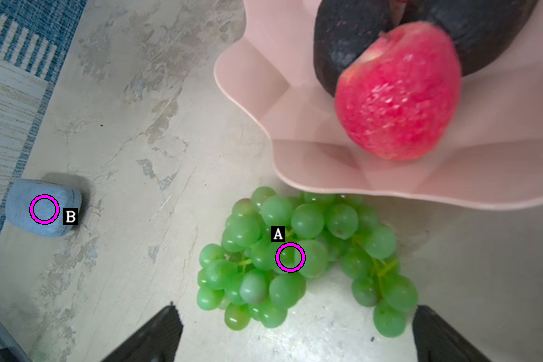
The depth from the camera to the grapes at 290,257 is 128 millimetres.
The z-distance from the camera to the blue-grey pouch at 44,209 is 290 millimetres.
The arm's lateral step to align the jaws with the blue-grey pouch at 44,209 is 303 millimetres left.
